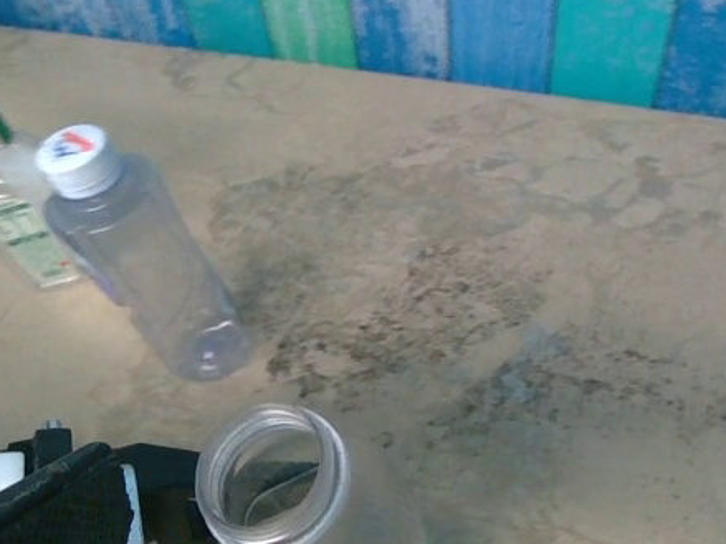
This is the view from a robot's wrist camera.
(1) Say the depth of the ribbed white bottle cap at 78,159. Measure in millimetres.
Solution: 283 millimetres
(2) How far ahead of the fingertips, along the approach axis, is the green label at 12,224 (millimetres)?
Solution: 309 millimetres
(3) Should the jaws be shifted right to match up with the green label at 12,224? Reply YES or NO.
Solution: NO
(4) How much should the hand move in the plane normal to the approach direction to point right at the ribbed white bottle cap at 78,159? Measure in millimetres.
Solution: Left: 159 millimetres / down: 21 millimetres
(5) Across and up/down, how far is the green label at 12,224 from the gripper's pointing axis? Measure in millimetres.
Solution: Left: 280 millimetres / down: 105 millimetres
